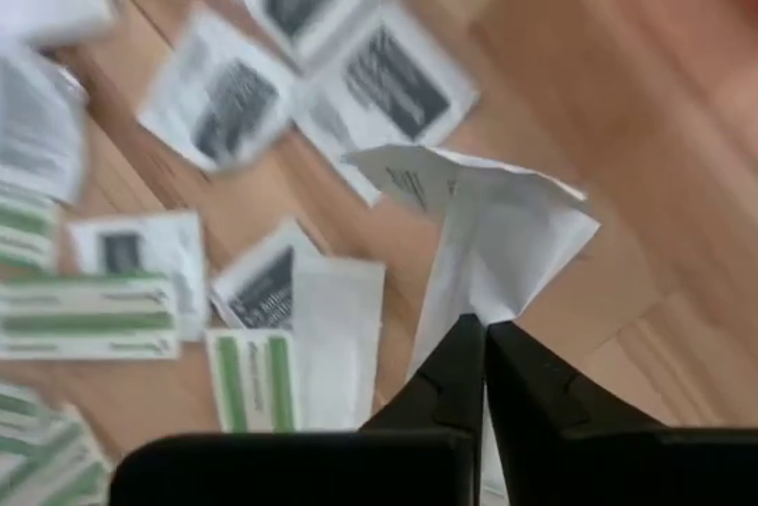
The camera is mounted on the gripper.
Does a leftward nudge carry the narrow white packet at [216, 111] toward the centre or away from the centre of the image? Away from the centre
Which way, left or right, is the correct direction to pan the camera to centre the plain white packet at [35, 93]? Left
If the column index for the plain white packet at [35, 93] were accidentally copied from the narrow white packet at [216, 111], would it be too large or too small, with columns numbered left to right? Too large
